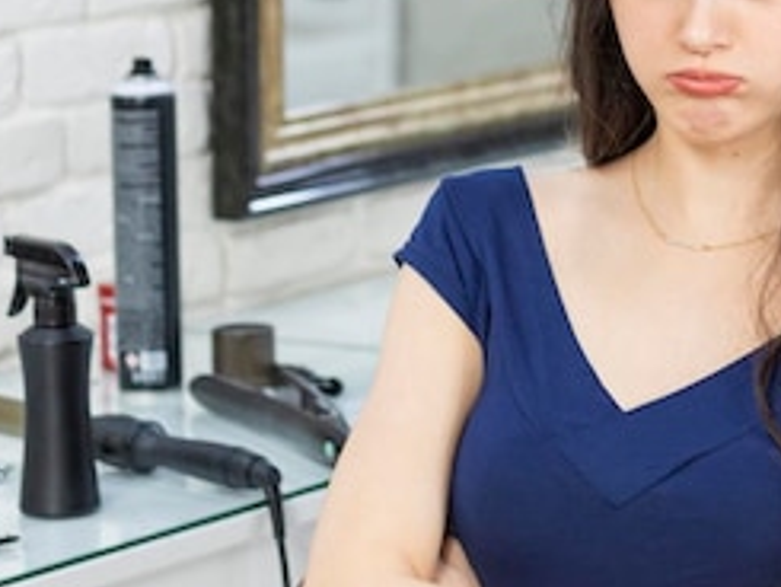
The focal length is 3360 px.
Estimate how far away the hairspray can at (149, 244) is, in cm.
291.2
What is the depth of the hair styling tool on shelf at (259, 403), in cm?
283.1
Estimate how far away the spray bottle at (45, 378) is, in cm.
257.4
